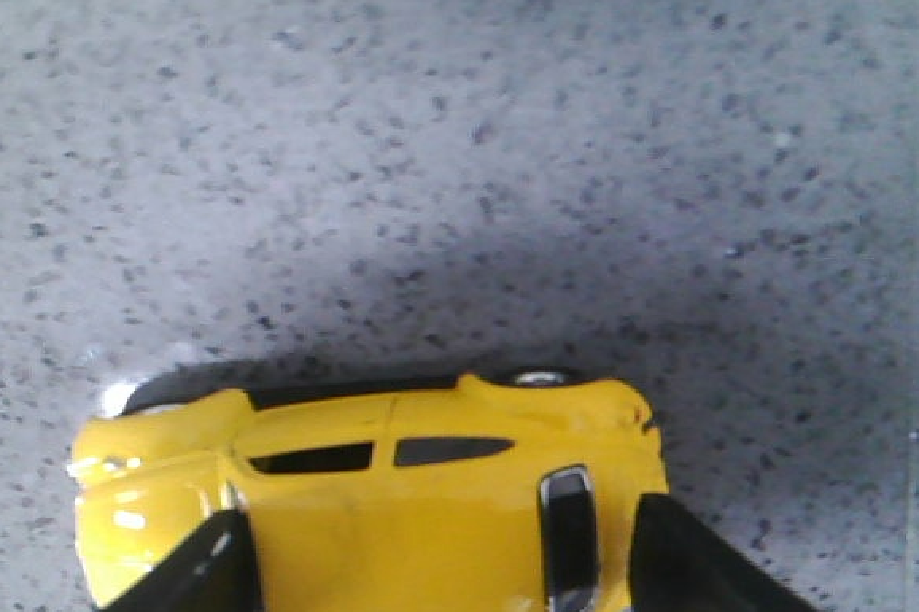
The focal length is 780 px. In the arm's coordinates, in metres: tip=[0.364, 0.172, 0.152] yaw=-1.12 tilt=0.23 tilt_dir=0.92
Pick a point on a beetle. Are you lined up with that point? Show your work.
Beetle: at (412, 574)
Where the gripper would land: (457, 562)
Error right in the picture ≈ -0.006 m
Error up in the picture ≈ 0.002 m
Picture right, in the arm's axes = (cos(yaw), sin(yaw)) = (cos(-1.12), sin(-1.12)) = (0.436, -0.900)
Picture up, in the arm's axes = (-sin(yaw), cos(yaw)) = (0.900, 0.436)
Move = error right × picture right + error up × picture up = -0.006 × (0.436, -0.900) + 0.002 × (0.900, 0.436) = (-0.001, 0.006) m
Goal = tip + move = (0.364, 0.172) + (-0.001, 0.006) = (0.363, 0.178) m
Length of the move = √((-0.001)² + 0.006²) = 0.006 m
Lined up (within 0.02 m)? 0.006 < 0.02, so yes
